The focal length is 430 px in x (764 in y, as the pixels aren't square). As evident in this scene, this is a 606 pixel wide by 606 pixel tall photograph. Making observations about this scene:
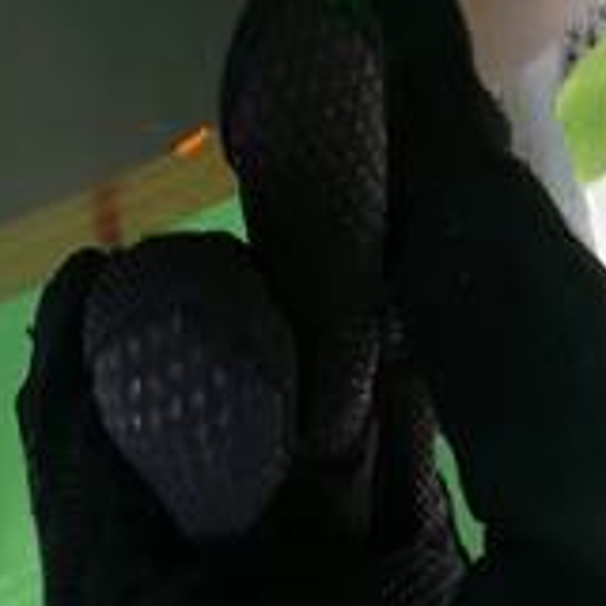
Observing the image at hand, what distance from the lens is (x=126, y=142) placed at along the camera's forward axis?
27.2cm

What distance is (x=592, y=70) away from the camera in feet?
7.464

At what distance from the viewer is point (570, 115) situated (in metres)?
2.379

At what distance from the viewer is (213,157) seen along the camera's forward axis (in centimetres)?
34.3
